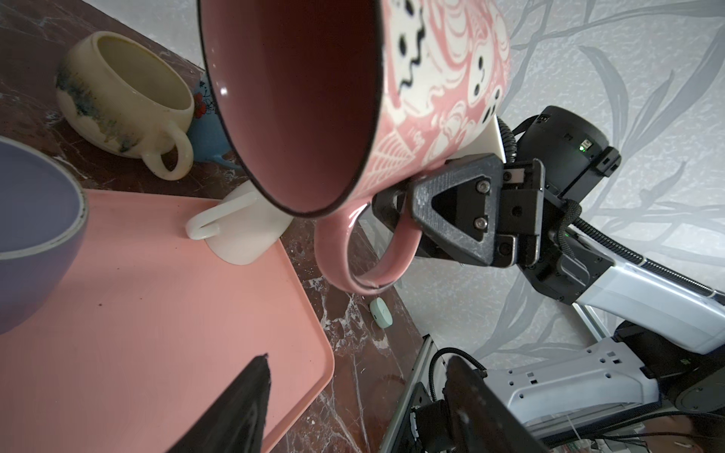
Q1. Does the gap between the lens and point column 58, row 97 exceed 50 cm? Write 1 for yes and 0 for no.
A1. 0

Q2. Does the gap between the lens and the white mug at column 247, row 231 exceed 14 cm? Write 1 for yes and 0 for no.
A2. 1

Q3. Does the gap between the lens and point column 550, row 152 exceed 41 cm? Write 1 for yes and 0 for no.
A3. 0

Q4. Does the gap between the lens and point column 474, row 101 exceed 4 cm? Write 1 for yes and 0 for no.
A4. 1

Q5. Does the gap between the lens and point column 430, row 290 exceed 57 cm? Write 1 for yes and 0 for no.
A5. 1

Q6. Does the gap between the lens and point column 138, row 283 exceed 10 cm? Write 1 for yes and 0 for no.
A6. 1

